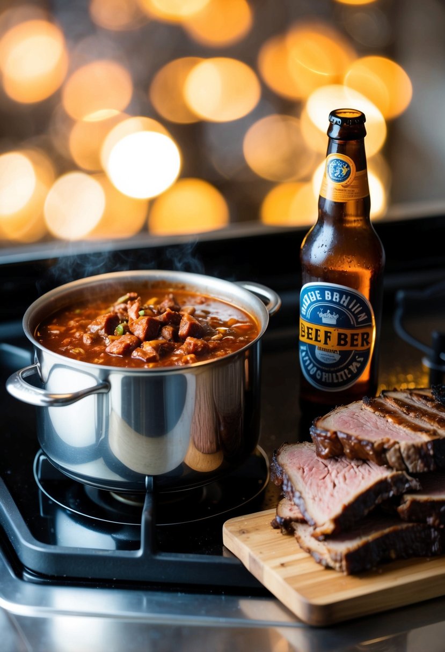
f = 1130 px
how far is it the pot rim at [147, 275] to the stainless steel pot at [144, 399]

approx. 19.6 centimeters

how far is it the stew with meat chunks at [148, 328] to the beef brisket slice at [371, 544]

approx. 22.7 centimeters

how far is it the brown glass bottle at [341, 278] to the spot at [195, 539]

approx. 23.4 centimeters

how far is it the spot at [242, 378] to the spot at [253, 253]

approx. 35.3 centimeters

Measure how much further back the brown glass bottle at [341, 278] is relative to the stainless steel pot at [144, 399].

approx. 13.2 centimeters

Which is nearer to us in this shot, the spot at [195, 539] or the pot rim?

the spot at [195, 539]

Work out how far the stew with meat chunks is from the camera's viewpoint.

approx. 82.7 centimeters

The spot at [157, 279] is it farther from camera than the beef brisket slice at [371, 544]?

yes

